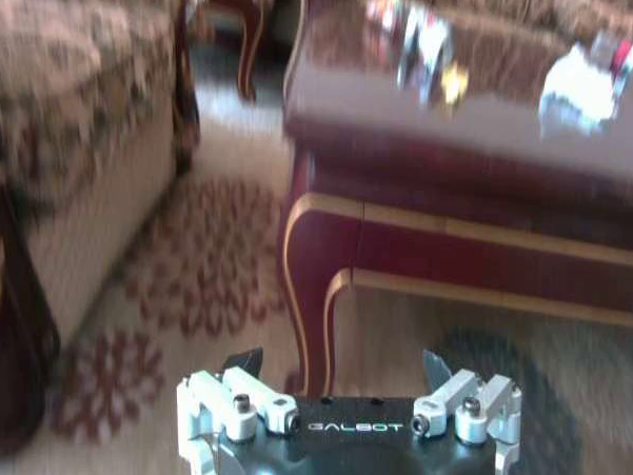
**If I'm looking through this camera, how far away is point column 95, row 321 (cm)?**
around 82.7 cm

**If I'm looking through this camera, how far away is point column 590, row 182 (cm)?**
around 42.6 cm

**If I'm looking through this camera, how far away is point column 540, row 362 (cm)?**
around 91.7 cm

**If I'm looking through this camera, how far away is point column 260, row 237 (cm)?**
around 112.3 cm

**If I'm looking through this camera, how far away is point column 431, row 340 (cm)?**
around 92.8 cm

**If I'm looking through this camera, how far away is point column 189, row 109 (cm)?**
around 118.8 cm

